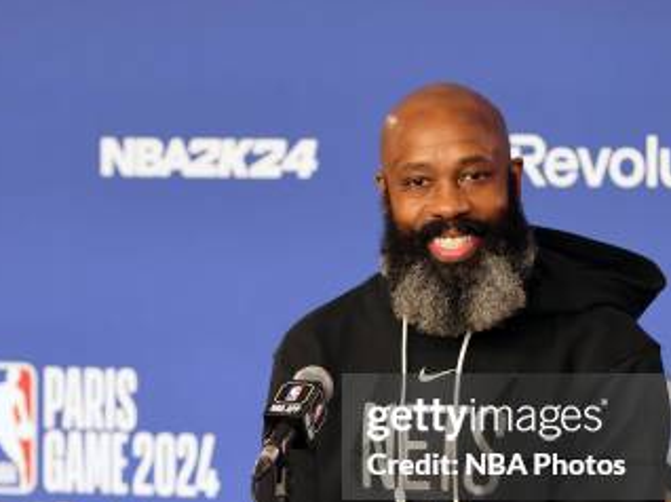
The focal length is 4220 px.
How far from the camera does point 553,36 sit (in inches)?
409

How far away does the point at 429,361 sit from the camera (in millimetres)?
7802

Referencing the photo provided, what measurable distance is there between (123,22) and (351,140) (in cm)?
75

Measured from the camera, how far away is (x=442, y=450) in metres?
7.53

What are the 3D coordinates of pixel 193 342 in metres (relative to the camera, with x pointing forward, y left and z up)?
(10.85, 0.37, -0.24)

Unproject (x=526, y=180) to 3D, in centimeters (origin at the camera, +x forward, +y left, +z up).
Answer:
(1034, -47, 17)

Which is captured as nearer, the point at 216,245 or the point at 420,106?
the point at 420,106

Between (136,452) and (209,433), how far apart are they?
202 mm

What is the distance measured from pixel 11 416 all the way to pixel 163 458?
45cm

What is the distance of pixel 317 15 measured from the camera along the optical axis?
10.7 metres

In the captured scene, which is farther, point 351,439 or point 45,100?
point 45,100

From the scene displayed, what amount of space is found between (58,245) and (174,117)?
1.52 ft

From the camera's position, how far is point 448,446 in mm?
7534

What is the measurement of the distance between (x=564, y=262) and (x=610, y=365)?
51cm

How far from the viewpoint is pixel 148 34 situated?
35.9 feet

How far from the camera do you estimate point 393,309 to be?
794cm

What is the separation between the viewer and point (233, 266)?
1082cm

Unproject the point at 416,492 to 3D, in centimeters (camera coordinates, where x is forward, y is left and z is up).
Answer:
(748, -14, -43)

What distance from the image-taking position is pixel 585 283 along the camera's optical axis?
7.91 m

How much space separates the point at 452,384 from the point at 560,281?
0.34m

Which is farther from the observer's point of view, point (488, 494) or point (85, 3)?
point (85, 3)
